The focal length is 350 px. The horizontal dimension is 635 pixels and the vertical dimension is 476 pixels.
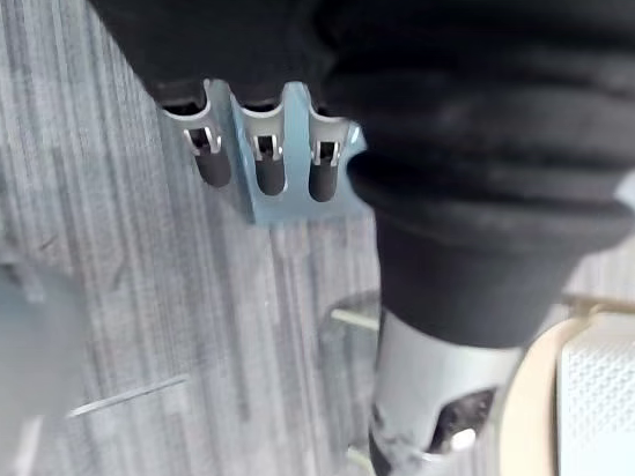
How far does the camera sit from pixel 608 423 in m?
0.516

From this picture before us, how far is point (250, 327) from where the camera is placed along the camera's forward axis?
0.702 meters

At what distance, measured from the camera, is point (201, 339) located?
641mm

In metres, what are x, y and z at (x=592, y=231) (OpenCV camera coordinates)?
(0.040, -0.001, 0.051)

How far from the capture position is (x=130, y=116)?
1.916 ft

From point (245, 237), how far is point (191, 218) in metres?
0.112

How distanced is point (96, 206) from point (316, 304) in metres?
0.476

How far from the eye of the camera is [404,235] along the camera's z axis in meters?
0.062

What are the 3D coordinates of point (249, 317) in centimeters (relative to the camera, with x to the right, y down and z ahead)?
(-14.0, 16.2, 70.1)

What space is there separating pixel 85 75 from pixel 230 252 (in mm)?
362

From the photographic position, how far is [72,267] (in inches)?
20.71

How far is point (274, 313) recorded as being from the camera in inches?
29.03

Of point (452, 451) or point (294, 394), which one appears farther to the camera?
point (294, 394)

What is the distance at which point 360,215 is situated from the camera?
2.935ft

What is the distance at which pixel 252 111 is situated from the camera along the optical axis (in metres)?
0.135

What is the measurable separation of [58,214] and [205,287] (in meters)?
0.254

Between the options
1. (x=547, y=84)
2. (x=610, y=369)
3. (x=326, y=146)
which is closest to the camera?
(x=547, y=84)

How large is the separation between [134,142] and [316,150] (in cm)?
54.4

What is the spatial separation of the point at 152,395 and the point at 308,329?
1.113ft

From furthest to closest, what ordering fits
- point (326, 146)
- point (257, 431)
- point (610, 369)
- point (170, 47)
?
point (257, 431)
point (610, 369)
point (326, 146)
point (170, 47)

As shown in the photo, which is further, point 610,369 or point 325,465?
point 325,465

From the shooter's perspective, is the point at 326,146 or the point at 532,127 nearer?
the point at 532,127

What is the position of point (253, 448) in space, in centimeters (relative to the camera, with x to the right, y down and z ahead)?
(-13.3, 43.9, 69.8)
